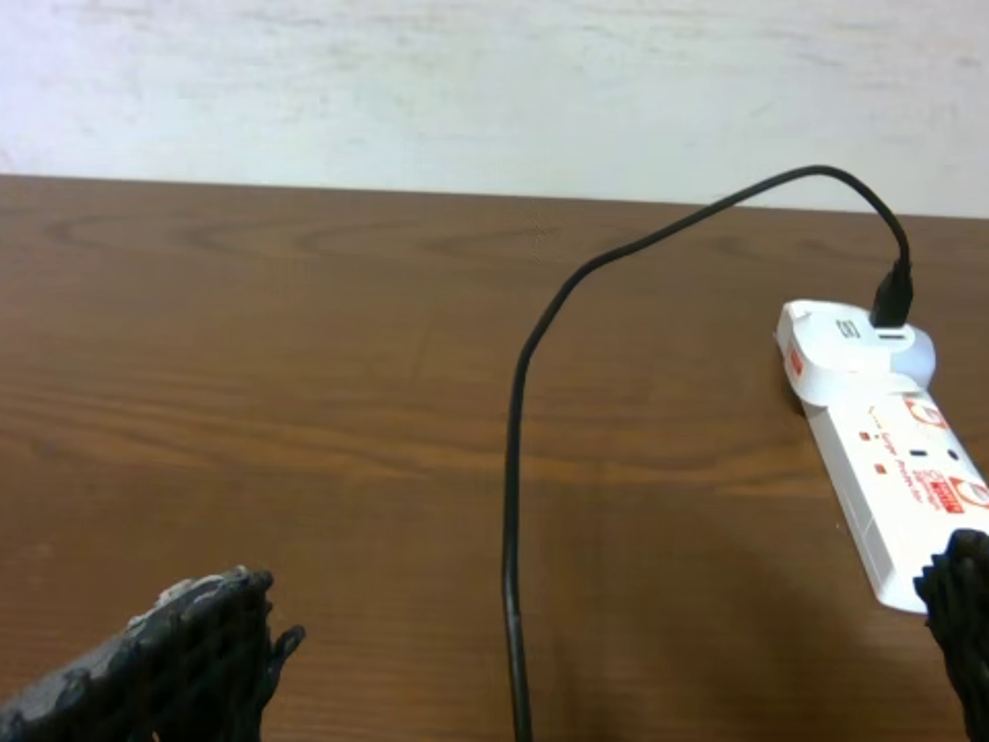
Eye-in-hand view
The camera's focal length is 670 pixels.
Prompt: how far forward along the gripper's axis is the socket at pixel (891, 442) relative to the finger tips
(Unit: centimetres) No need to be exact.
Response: 19 centimetres

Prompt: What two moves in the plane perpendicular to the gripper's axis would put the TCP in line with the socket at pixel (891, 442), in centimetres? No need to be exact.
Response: right: 14 centimetres / down: 9 centimetres

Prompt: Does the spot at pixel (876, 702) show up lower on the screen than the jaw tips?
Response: yes

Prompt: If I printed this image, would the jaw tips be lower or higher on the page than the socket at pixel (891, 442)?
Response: lower

